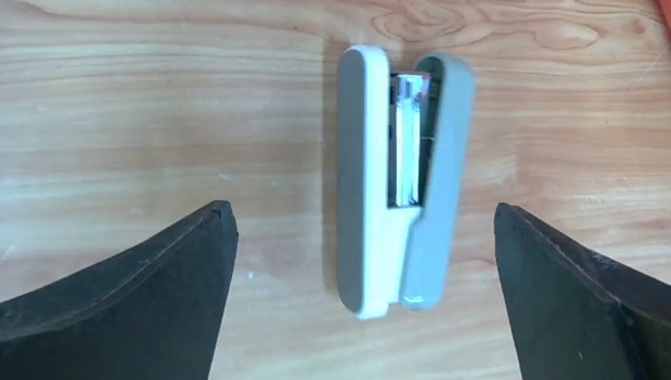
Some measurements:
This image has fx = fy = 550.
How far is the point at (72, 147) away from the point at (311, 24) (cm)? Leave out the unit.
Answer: 9.7
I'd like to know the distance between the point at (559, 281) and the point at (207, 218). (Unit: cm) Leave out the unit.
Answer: 7.9
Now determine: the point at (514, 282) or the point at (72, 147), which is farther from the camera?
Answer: point at (72, 147)
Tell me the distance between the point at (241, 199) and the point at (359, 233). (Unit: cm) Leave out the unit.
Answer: 4.7
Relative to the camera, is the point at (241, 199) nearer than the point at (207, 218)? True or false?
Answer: false
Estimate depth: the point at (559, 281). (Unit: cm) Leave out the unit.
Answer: 10.1
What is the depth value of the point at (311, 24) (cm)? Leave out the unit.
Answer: 21.3
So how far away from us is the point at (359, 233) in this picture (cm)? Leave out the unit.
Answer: 20.8
